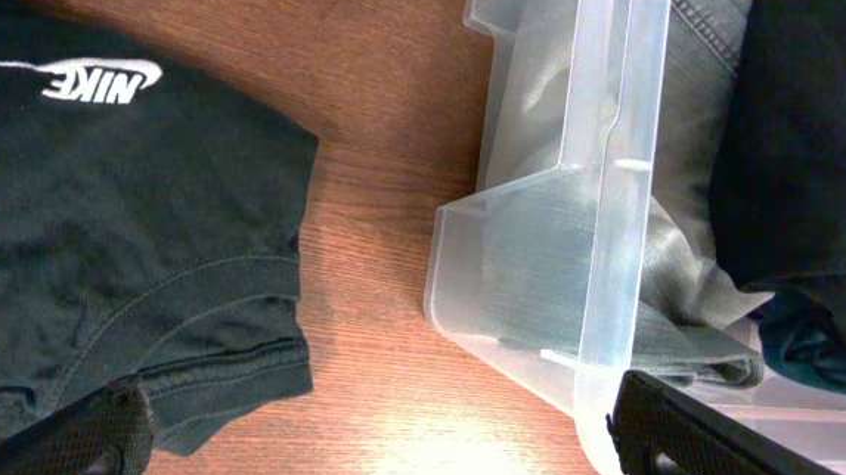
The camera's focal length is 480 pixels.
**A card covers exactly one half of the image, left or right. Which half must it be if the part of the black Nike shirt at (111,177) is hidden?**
left

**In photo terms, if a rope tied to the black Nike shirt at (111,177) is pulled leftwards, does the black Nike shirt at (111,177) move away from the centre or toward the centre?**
away from the centre

